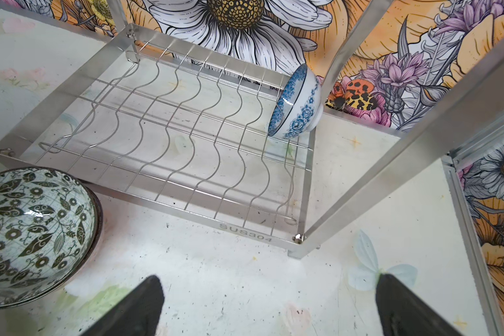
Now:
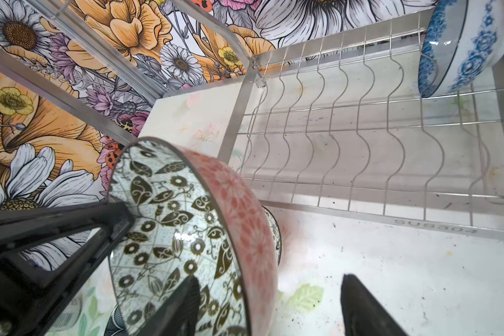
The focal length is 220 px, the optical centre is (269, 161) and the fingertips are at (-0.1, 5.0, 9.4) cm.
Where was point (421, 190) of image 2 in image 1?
[246, 204]
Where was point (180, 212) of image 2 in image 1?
out of view
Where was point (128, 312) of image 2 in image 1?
out of view
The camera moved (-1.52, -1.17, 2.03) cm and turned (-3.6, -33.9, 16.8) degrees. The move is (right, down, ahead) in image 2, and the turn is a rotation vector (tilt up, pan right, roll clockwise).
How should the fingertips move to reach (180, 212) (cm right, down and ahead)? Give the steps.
In image 1: out of view, so can't triangulate
Depth by eye: about 15.2 cm
Right of the camera: about -6.1 cm
Down from the camera: about 3.3 cm
From the fingertips = (right, down, depth) - fingertips = (-6.1, 3.3, 15.2) - (-0.1, 5.0, 9.4) = (-6.0, -1.7, 5.8) cm
Between the fingers? no
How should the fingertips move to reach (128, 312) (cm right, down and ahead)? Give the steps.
In image 1: out of view, so can't triangulate
Depth by eye: about 13.9 cm
Right of the camera: about -9.0 cm
Down from the camera: about 9.0 cm
From the fingertips = (right, down, depth) - fingertips = (-9.0, 9.0, 13.9) - (-0.1, 5.0, 9.4) = (-8.9, 4.0, 4.5) cm
Between the fingers? no
